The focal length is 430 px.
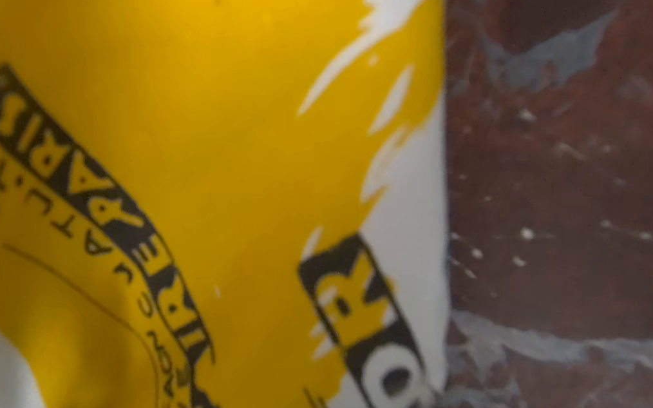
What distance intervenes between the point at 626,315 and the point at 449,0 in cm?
6.6

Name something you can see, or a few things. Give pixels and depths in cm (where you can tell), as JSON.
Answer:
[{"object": "yellow hem", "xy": [182, 89]}, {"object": "red marble floor", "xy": [617, 157], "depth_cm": 9.2}]

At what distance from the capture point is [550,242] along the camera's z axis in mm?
96

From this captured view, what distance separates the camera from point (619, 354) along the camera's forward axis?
10.2cm

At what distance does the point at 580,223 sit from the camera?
95 mm

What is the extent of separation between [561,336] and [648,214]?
0.03m

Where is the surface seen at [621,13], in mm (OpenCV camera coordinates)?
(46, -29, 86)

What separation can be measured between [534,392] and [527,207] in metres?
0.04

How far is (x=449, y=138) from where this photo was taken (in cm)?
9.0

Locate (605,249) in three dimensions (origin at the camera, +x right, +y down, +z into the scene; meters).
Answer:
(0.049, 0.008, 0.096)

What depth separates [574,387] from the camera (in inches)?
4.11

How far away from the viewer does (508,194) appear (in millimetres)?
93

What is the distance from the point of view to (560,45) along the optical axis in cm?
8.6

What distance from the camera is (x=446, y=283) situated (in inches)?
3.85
